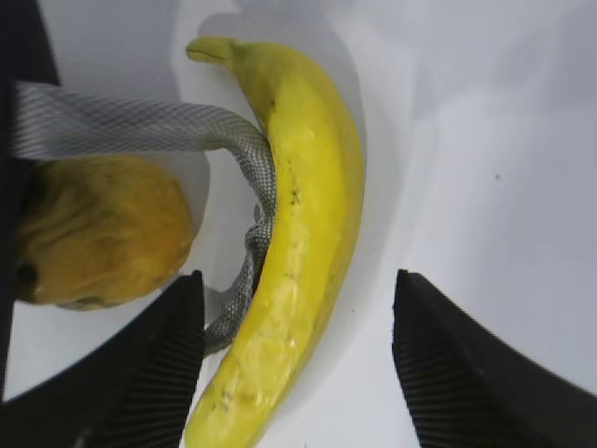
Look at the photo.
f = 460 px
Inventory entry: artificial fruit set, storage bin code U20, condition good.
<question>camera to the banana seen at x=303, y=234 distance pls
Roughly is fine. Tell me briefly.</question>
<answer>0.20 m, roughly.</answer>
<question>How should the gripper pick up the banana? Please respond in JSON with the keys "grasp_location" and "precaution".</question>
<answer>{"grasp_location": "across the middle of its length", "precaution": "close gently and avoid catching the grey strap beside it"}</answer>
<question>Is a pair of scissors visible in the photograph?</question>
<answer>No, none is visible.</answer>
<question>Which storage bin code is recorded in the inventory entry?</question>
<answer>U20</answer>
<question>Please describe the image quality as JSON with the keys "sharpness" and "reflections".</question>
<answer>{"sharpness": "somewhat soft", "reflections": "small bright highlights on the shiny objects"}</answer>
